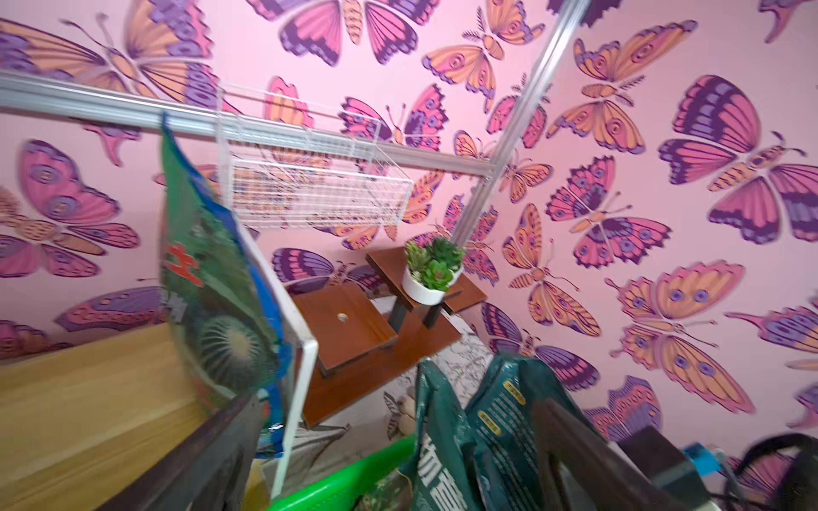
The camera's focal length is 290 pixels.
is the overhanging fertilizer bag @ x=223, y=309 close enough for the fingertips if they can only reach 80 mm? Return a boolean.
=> false
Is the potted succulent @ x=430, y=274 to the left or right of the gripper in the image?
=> right
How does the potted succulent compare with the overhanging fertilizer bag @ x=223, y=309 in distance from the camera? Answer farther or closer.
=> farther
